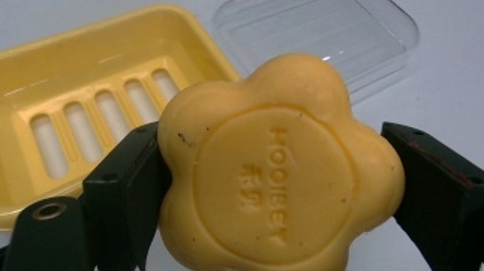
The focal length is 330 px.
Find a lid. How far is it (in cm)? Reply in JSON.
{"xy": [325, 15], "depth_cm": 25.3}
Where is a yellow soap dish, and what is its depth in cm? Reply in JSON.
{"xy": [45, 101], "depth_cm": 17.9}
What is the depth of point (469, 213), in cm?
6.6
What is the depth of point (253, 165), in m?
0.071
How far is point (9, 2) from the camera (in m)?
0.230
